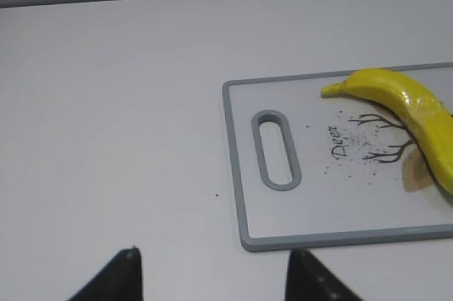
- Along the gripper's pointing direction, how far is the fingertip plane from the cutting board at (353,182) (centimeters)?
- 27.7 cm along the approach axis.
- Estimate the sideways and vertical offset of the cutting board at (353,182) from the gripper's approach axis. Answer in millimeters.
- Shift 138 mm right and 82 mm down.
